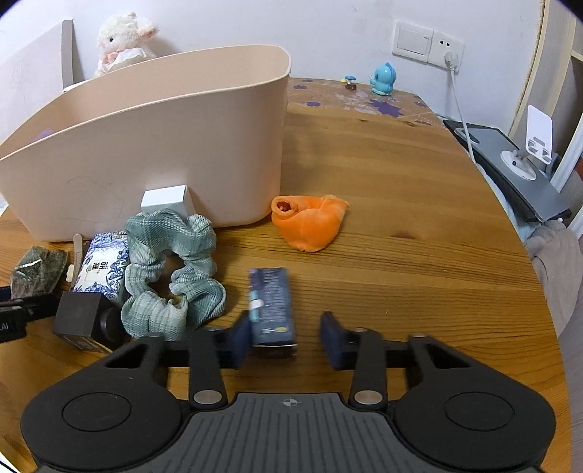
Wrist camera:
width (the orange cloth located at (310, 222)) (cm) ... 5.4
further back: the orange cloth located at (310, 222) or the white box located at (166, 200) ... orange cloth
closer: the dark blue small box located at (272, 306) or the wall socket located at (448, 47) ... dark blue small box
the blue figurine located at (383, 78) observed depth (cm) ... 44.2
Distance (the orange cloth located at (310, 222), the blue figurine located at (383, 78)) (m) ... 0.445
